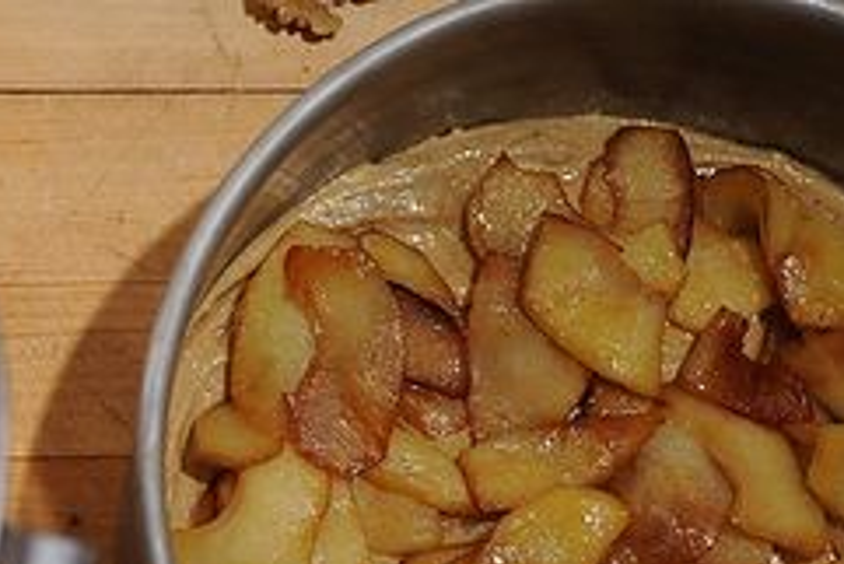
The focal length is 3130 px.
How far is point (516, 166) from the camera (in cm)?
80.6
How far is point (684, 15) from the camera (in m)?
0.777
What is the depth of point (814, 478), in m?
0.780
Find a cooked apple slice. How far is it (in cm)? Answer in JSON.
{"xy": [344, 359], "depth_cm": 76.7}
